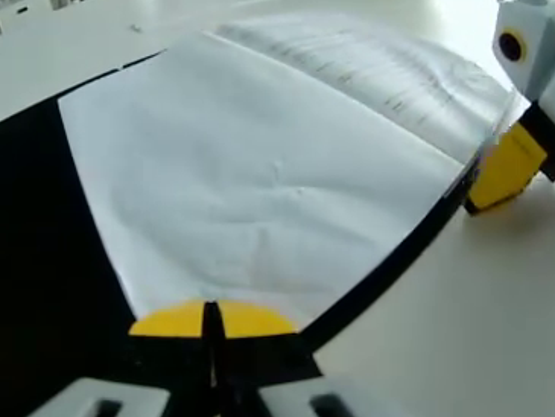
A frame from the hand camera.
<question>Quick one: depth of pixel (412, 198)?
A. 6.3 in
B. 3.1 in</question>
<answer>A</answer>
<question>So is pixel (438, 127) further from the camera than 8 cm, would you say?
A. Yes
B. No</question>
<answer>A</answer>
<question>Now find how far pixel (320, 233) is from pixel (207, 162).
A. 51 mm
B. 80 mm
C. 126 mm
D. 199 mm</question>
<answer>B</answer>
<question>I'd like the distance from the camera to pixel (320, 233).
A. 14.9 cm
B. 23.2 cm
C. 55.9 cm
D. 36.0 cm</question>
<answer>A</answer>
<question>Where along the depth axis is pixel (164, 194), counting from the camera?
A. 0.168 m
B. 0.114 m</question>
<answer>A</answer>
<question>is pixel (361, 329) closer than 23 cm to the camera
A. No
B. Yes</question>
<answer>B</answer>
